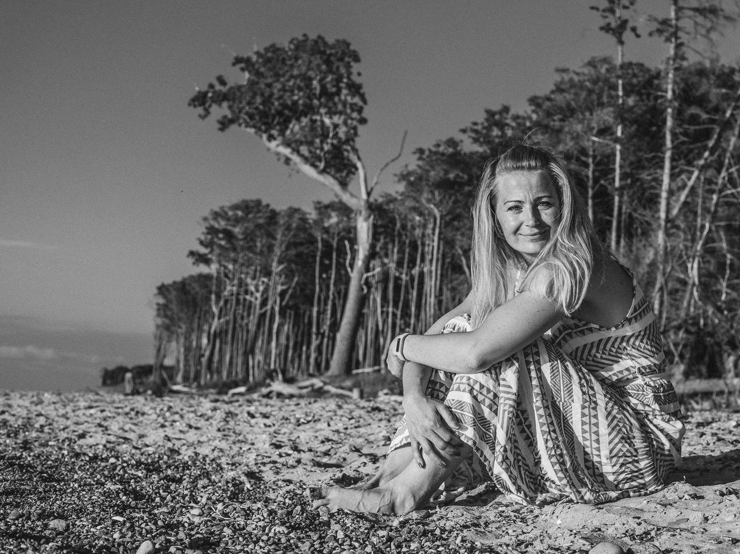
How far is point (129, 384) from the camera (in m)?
9.023
